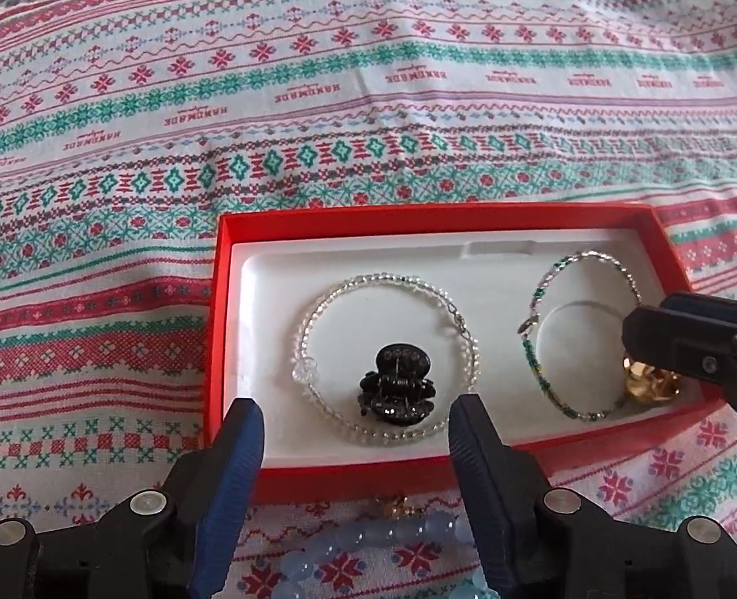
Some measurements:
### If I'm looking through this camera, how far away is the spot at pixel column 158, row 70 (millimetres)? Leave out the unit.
284

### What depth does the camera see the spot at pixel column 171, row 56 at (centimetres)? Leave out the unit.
29

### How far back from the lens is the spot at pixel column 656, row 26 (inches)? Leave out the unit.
14

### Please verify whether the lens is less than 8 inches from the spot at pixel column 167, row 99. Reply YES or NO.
NO.

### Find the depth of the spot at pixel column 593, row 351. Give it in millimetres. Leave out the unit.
171

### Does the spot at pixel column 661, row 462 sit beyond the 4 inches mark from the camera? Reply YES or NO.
YES.

